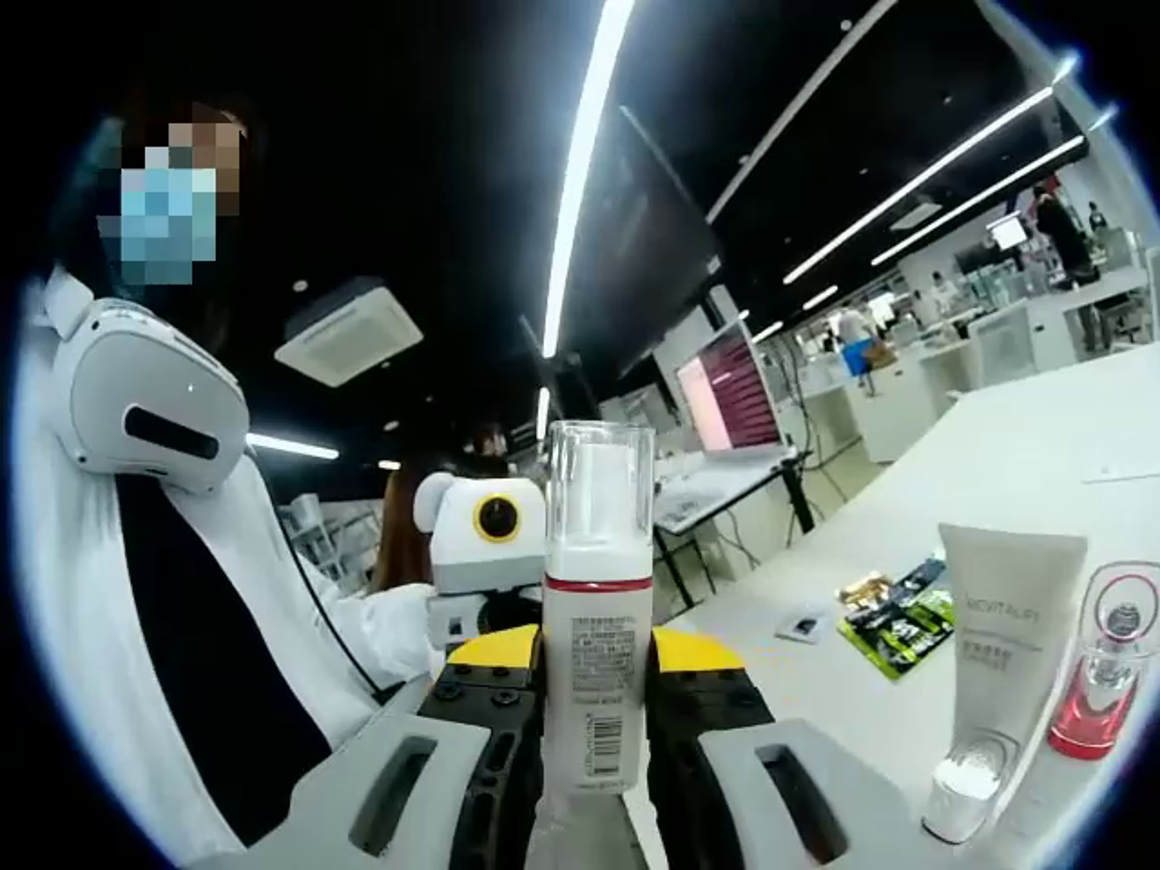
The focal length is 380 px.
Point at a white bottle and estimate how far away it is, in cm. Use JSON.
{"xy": [599, 584], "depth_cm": 9.4}
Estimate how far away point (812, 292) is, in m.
4.514
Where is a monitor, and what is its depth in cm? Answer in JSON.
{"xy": [722, 381], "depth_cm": 72.7}
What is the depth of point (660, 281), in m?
0.634
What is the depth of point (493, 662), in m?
0.078
